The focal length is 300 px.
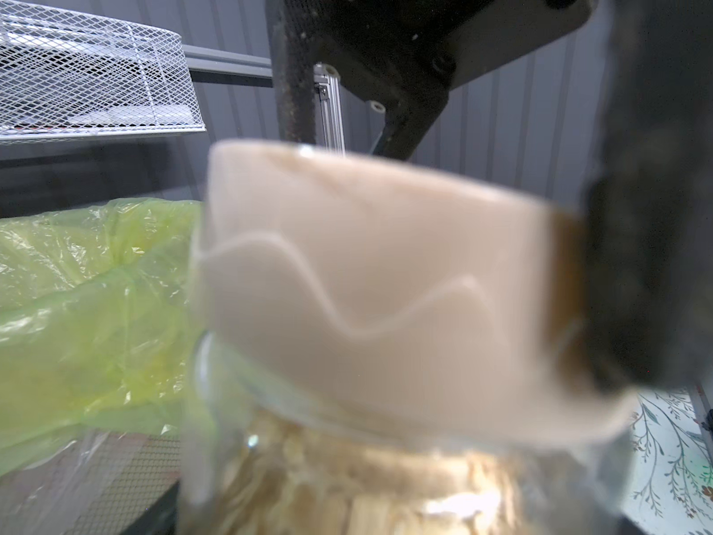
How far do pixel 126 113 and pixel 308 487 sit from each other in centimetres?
46.9

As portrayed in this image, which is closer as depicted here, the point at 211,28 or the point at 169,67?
the point at 169,67

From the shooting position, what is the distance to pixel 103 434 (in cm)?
15.4

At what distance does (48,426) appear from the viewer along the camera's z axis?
0.14m

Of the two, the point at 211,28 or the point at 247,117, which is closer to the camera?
the point at 211,28

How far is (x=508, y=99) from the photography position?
20.72 inches

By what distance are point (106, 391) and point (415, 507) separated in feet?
0.56

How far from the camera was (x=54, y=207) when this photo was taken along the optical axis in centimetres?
42.9

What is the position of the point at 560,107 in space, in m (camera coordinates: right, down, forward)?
(0.349, -0.255, 0.482)

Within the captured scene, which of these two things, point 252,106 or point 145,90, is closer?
point 145,90

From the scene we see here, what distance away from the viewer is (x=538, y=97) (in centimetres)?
49.8

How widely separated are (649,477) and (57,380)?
50.0 centimetres

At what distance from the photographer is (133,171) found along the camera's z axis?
19.15 inches

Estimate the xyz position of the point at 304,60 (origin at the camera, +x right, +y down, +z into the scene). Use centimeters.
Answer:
(-1.5, -5.9, 9.2)

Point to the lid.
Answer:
(368, 286)

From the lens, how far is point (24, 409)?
13.3 centimetres

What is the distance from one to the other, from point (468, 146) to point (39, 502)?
2.210 ft

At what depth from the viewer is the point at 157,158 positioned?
1.665 feet
